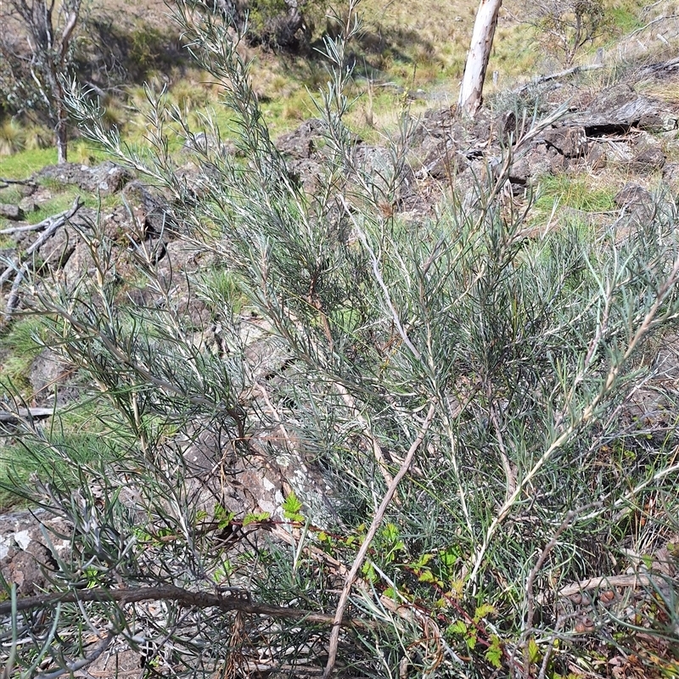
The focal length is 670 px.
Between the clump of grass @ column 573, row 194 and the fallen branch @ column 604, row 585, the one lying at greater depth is the clump of grass.
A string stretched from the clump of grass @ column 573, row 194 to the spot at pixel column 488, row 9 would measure 2.62m.
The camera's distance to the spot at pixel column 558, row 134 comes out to 4.14m.
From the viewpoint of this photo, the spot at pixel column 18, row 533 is 2.55m away.
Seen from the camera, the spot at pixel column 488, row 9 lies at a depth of 5.53m.
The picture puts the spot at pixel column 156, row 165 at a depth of 2.14m.
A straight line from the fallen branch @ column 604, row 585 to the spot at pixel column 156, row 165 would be 1.79m long.
